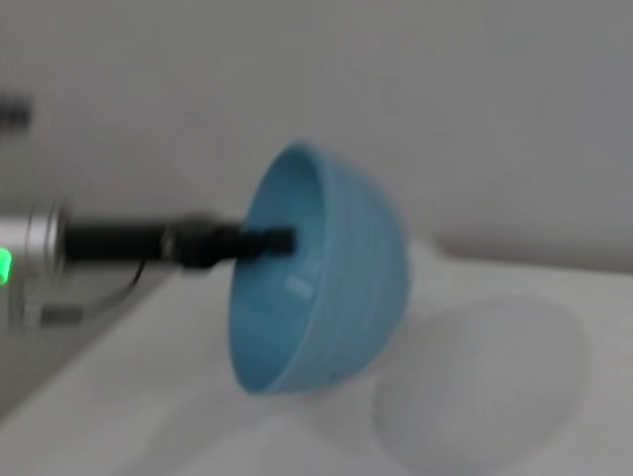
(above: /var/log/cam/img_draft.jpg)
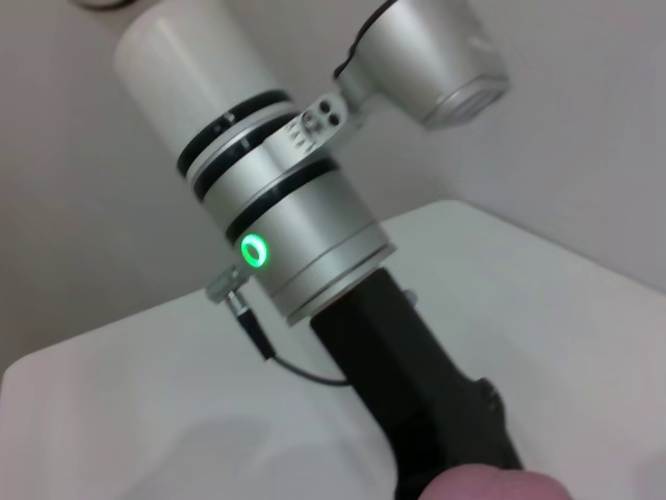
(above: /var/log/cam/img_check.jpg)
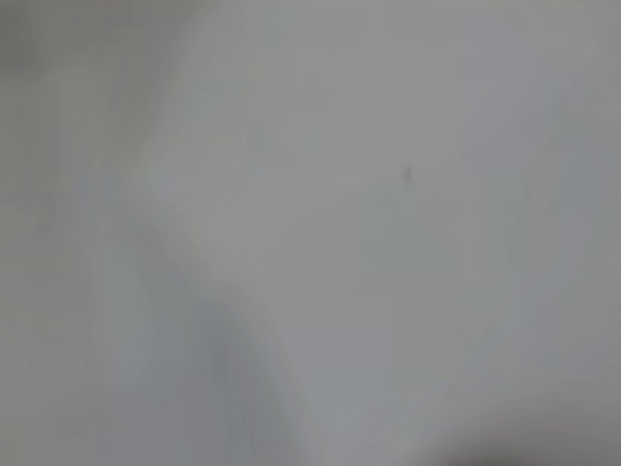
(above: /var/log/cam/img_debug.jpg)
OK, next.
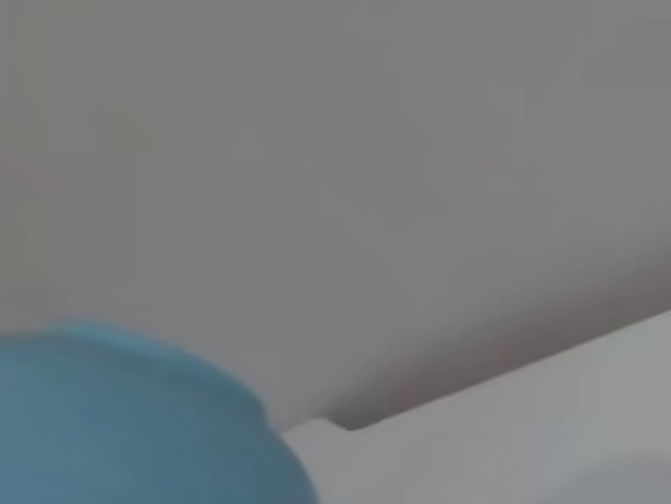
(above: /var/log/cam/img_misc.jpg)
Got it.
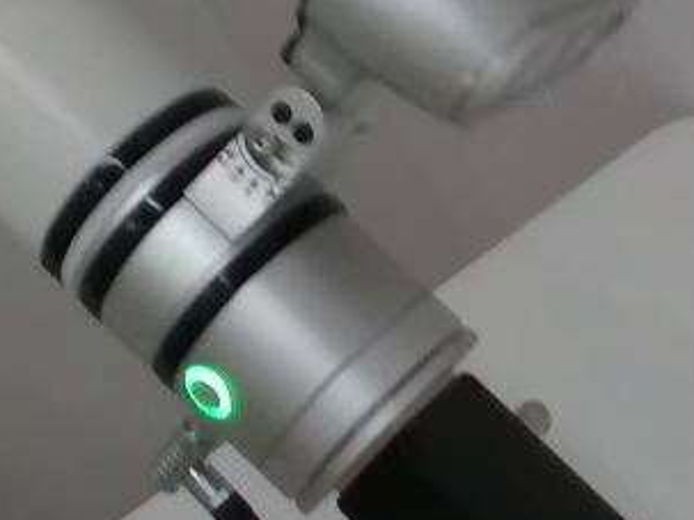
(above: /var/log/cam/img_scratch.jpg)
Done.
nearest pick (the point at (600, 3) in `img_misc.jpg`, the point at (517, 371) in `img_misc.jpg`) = point at (600, 3) in `img_misc.jpg`
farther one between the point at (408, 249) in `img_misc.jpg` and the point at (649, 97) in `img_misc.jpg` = point at (408, 249) in `img_misc.jpg`
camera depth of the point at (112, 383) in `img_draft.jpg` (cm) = 70.5
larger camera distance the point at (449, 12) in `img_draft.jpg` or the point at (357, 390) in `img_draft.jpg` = point at (357, 390) in `img_draft.jpg`
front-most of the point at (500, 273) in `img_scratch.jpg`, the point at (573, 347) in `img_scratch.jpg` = point at (573, 347) in `img_scratch.jpg`
